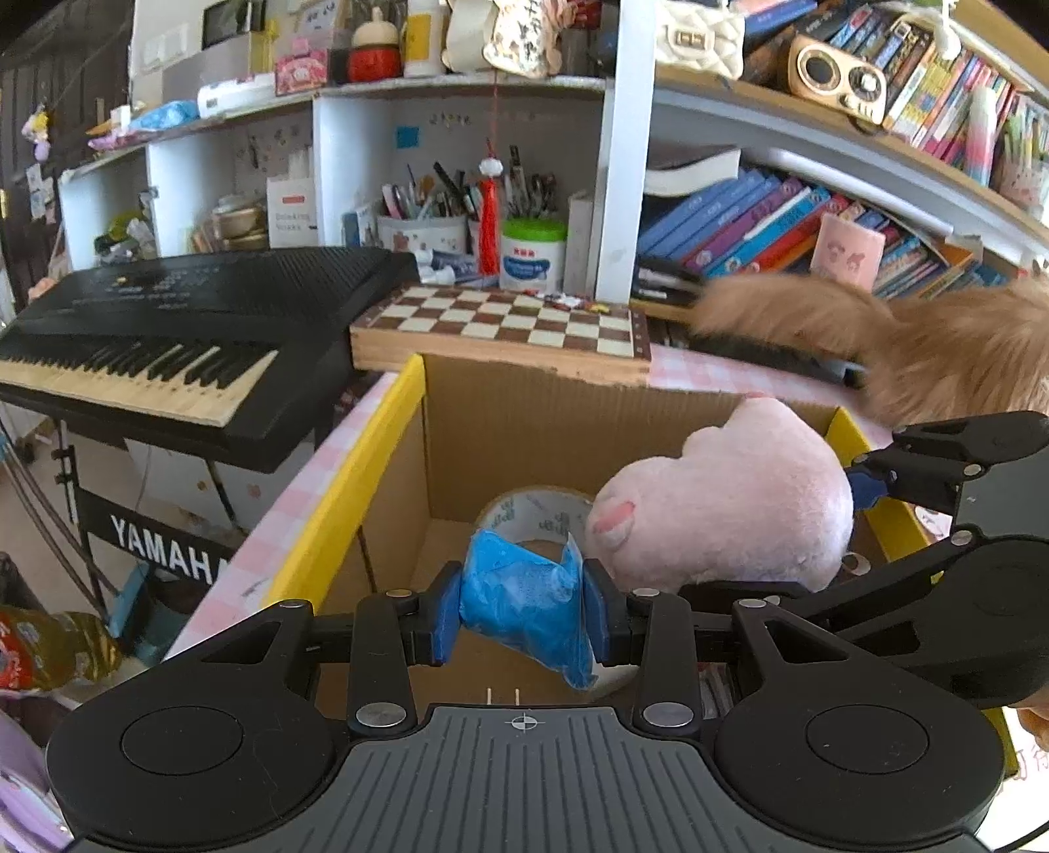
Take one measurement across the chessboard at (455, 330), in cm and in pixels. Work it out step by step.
Physical size: about 28.8 cm
Edge pixels: (351, 325), (649, 341)
Size in the image = sqrt((649 - 351)^2 + (341 - 325)^2) = 298 px
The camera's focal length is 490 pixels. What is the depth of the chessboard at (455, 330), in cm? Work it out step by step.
Distance from the camera = focal length * physical size / size in the image = 490 * 28.8 / 298 = 47.4 cm
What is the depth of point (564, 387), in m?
0.24
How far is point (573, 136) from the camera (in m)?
0.67
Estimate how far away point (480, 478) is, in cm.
28.3
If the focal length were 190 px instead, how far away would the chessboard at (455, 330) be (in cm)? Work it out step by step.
Distance from the camera = focal length * physical size / size in the image = 190 * 28.8 / 298 = 18.4 cm
